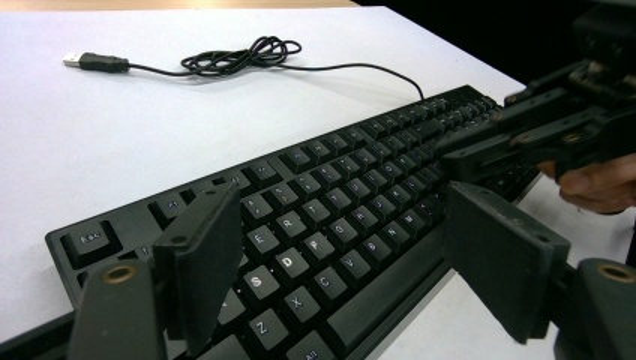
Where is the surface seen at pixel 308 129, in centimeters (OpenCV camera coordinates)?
(-0.7, -4.3, 28.0)

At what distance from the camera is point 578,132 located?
7.31 inches

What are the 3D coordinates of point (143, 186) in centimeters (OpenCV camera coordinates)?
(-10.5, 0.5, 19.5)

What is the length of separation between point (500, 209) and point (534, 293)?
2.1cm

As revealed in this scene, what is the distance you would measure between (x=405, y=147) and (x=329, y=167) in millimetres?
79

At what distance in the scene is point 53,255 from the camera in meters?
0.138

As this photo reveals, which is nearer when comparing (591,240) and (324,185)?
(324,185)

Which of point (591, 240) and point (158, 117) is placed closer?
point (158, 117)

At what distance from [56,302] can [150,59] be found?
9.04 inches

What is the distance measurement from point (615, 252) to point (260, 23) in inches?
17.60

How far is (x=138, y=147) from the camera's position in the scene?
216 millimetres

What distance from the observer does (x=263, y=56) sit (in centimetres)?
33.2

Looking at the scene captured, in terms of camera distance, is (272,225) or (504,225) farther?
(272,225)

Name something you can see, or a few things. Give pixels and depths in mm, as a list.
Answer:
- USB plug [93,62]: 258 mm

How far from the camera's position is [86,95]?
24.0 centimetres

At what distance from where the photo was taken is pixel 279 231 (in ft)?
0.568

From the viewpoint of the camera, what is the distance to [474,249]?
3.41 inches

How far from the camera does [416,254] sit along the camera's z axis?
189mm
